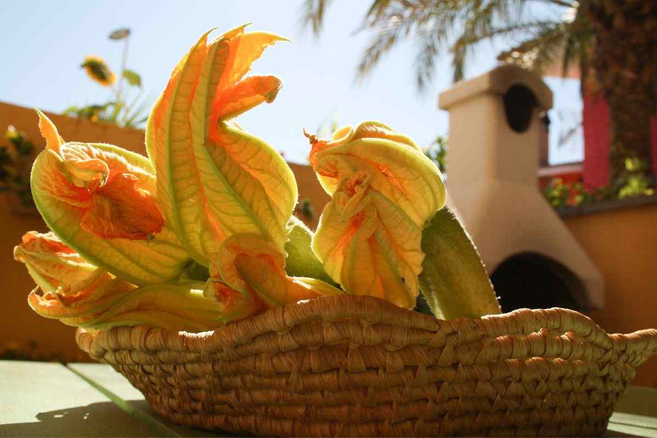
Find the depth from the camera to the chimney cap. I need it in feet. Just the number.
14.0
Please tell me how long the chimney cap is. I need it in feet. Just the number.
1.6
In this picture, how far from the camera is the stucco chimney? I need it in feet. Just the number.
14.3
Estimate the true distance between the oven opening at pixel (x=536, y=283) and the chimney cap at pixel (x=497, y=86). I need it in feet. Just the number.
3.2
